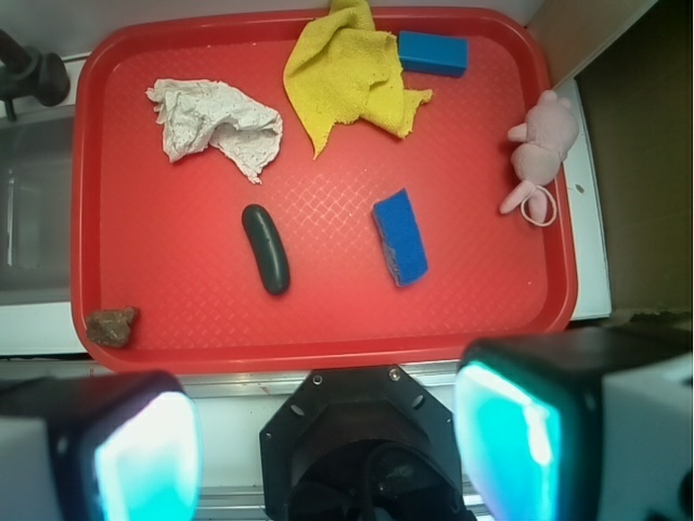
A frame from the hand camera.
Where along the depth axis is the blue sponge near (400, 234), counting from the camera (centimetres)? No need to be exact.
28 centimetres
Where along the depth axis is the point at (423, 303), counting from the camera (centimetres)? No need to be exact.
30 centimetres
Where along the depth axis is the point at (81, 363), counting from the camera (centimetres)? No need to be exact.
30 centimetres
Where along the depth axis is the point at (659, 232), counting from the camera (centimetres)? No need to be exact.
25 centimetres
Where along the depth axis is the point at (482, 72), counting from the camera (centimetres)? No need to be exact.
32 centimetres
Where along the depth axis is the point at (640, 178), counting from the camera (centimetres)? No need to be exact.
27 centimetres
